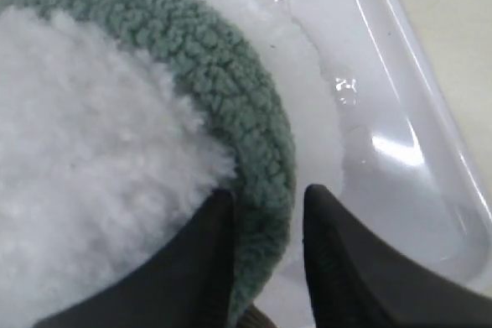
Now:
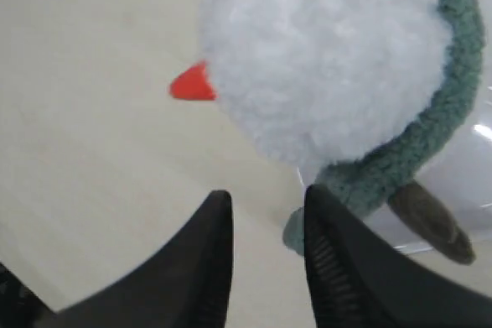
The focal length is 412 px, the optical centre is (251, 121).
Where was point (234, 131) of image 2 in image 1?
hidden
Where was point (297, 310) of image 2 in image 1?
out of view
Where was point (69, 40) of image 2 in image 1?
out of view
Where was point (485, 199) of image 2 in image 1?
hidden
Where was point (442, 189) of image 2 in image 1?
hidden
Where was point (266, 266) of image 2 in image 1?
out of view
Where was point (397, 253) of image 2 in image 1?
on the gripper
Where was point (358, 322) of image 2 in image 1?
on the gripper
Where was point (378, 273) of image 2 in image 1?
on the gripper
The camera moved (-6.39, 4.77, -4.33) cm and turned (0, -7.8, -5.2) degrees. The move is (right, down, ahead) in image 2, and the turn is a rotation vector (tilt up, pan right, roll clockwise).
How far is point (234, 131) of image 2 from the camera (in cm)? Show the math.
In image 1: hidden, so can't triangulate
Estimated depth ~ 35.2 cm
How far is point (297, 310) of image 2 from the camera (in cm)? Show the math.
In image 1: out of view, so can't triangulate
Estimated depth ~ 32.9 cm
